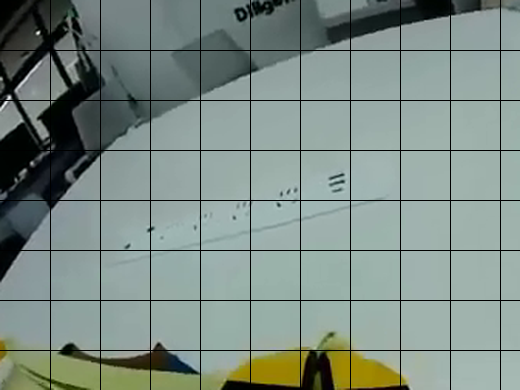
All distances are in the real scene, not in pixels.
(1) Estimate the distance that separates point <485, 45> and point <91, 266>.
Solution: Around 62.4 cm
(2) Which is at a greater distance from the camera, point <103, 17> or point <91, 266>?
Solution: Point <103, 17>
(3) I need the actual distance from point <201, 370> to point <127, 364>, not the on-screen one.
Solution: Around 6.4 cm
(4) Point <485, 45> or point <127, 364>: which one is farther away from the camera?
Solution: Point <485, 45>
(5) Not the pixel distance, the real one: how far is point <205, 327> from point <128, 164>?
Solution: Around 51.6 cm
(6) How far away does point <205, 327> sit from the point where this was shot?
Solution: Around 19.6 cm
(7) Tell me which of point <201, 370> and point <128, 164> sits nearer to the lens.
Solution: Point <201, 370>
